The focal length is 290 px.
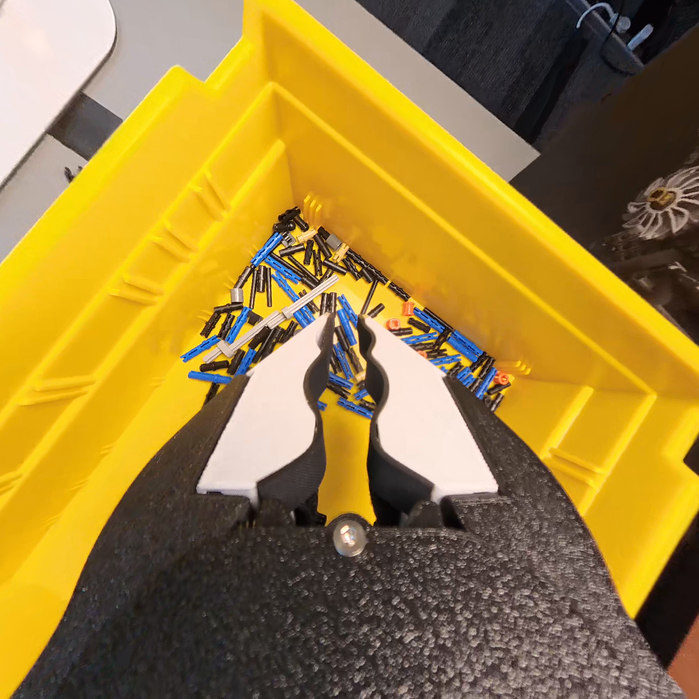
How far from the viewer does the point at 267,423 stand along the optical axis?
3.10 inches

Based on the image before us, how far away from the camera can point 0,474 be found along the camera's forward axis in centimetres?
11.1

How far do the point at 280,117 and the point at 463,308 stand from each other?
123 mm

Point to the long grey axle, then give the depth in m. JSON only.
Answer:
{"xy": [272, 321], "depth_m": 0.173}

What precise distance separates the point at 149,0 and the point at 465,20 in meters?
1.198

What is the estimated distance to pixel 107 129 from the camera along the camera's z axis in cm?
17.0

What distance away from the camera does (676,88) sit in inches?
3.81

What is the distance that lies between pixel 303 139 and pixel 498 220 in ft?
0.278

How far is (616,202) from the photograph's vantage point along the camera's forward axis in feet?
0.428

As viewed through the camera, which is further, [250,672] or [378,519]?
[378,519]

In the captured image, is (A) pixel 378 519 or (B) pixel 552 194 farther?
(A) pixel 378 519

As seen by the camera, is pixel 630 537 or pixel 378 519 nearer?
pixel 630 537

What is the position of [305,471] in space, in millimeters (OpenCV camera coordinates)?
(-10, 29, 69)

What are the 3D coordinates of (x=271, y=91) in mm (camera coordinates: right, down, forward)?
(-29, -94, 107)

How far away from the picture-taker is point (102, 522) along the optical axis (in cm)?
16.8

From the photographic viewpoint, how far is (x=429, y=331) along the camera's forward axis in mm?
188

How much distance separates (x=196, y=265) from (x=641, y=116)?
7.27 inches

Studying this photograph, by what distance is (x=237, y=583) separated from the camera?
0.151 ft

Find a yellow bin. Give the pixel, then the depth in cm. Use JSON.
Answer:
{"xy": [378, 158], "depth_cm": 10.8}
